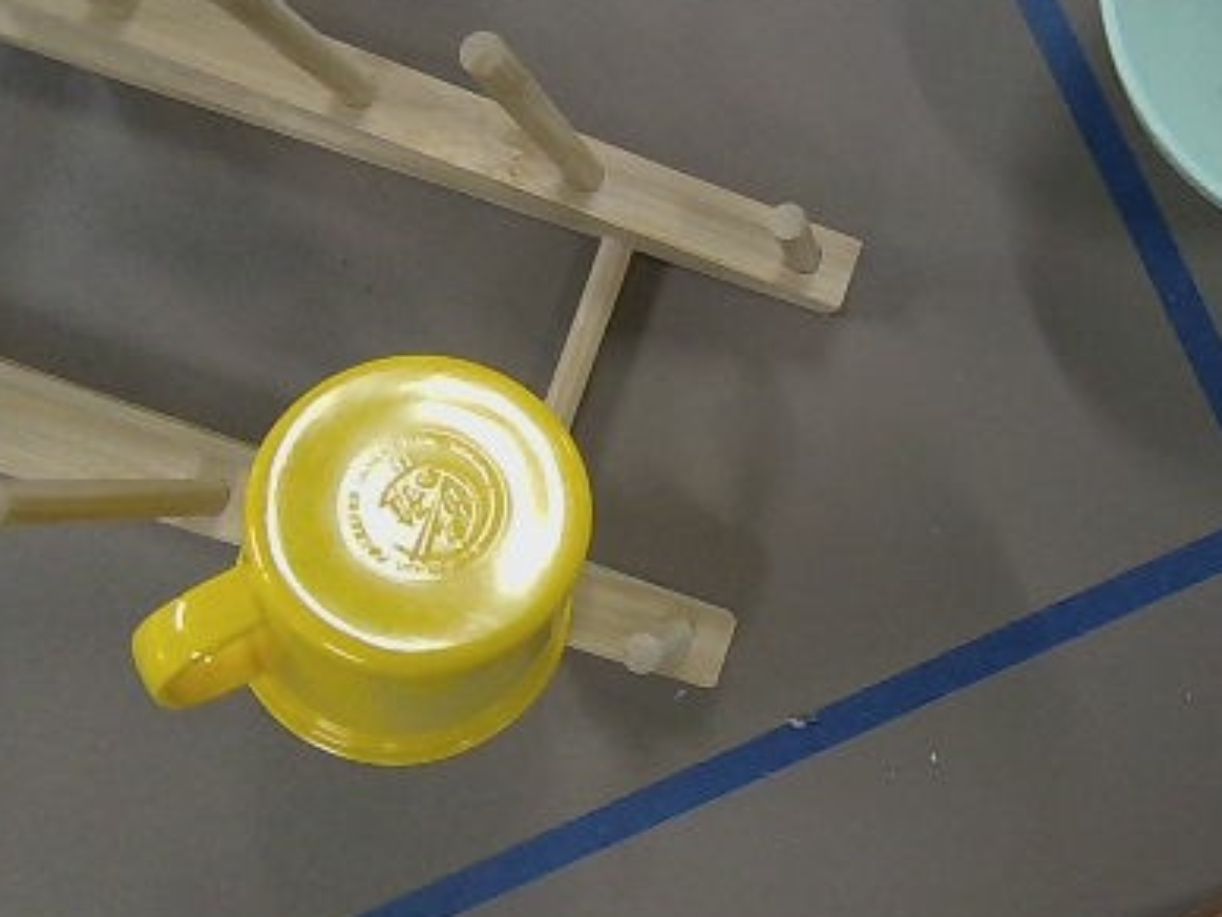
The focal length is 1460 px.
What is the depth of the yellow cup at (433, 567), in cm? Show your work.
Real size: about 6.3 cm
Opposite edges: (247, 514), (568, 606)
Size in pixels = sqrt((568 - 247)^2 + (606 - 514)^2) = 334 px
Distance = focal length * real size / size in pixels = 1460 * 6.3 / 334 = 27.5 cm
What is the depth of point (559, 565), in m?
0.29
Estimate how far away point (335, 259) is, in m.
0.40
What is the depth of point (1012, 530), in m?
0.38
